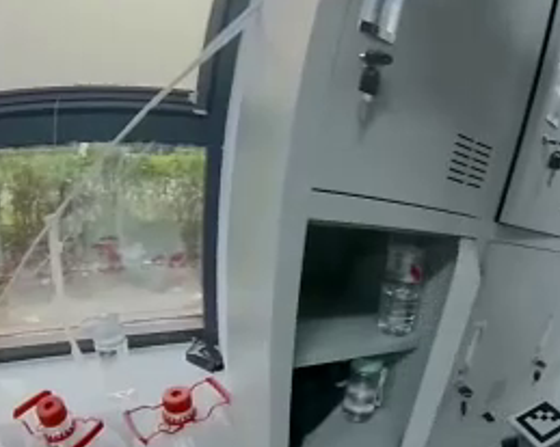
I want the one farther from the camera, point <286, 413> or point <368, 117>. point <286, 413>
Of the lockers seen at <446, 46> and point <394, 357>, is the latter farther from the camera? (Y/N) Y.
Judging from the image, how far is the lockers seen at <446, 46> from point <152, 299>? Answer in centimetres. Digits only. 107.2
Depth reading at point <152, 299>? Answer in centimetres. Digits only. 111.0
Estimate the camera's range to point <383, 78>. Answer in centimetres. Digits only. 33.6
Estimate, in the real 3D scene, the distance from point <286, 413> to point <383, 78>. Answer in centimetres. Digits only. 42.4
